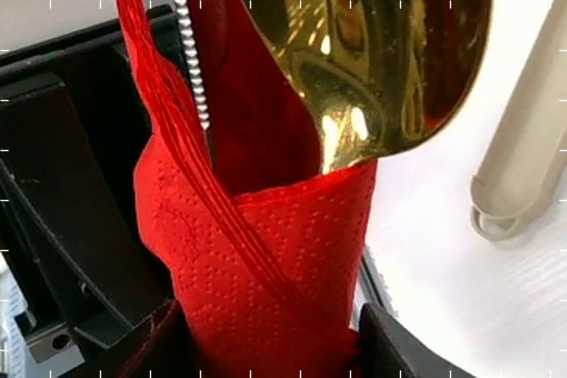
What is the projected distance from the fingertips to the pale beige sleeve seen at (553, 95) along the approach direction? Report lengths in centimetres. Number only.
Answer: 26.0
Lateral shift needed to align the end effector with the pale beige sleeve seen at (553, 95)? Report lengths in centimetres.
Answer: right by 18.8
